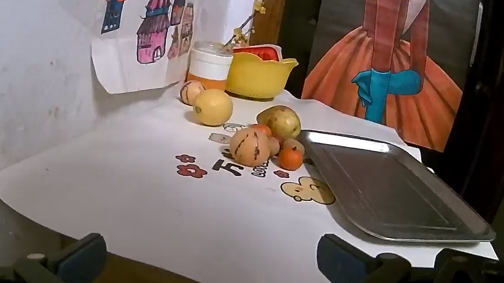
[INFO] required jaw opening for the round tan fruit at (249, 146) (meters): 0.043
[INFO] measured depth of the steel tray at (385, 192) (meters): 0.361
